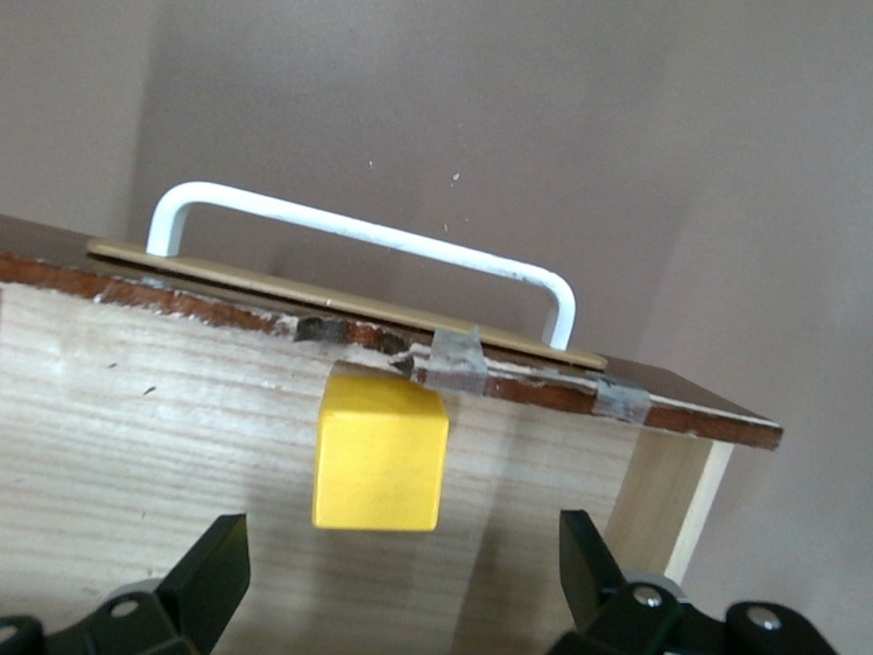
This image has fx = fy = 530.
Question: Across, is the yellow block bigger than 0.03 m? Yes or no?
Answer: yes

